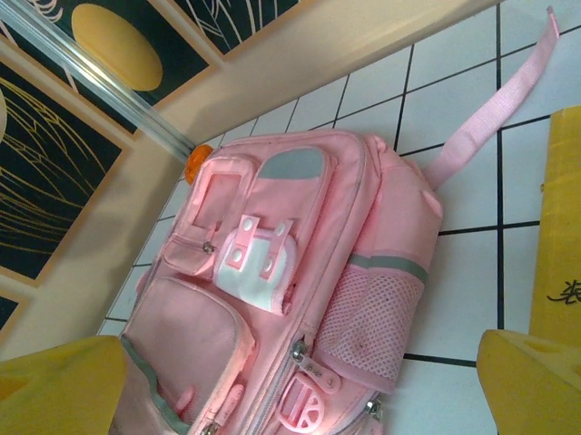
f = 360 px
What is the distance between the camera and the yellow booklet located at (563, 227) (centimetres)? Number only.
21.3
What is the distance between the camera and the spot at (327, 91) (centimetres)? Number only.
54.7
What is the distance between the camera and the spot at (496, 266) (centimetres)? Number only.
24.8
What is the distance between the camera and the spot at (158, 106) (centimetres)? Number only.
78.1
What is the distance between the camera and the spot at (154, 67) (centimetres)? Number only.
68.9
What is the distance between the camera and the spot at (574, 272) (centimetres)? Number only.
19.5
